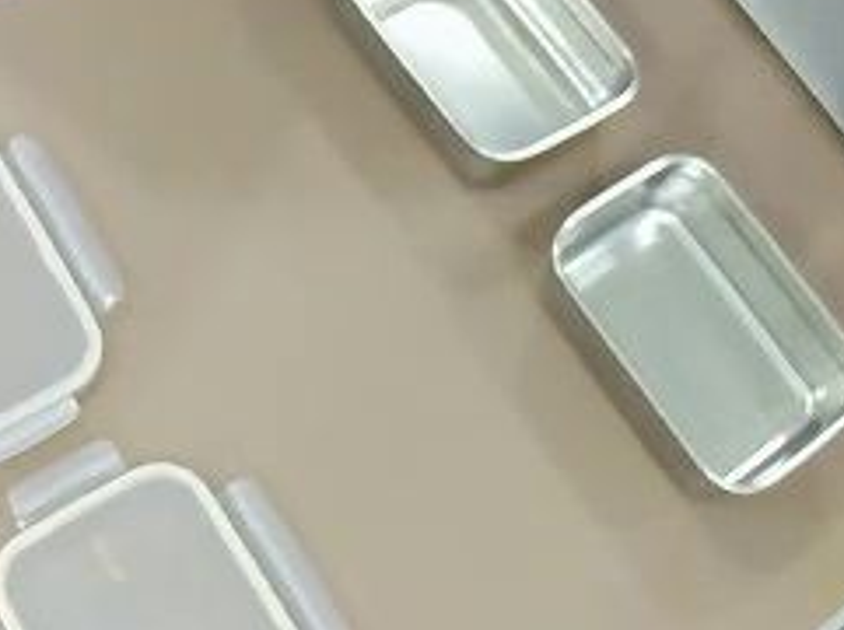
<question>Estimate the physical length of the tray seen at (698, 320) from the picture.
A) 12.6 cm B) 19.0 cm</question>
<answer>B)</answer>
